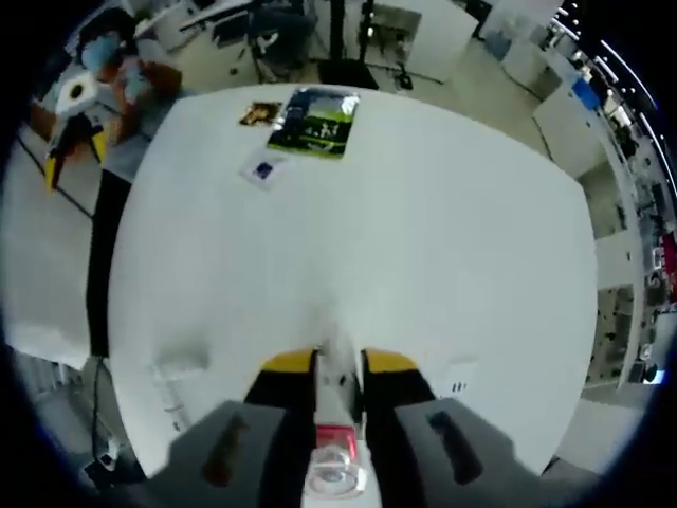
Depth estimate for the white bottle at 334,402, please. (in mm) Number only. 228
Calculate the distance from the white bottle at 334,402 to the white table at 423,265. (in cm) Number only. 20.8
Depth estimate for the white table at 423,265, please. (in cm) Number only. 26.9
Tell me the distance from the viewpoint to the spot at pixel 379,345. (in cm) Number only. 24.7
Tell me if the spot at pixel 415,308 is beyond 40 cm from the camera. no
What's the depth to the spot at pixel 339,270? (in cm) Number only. 26.2
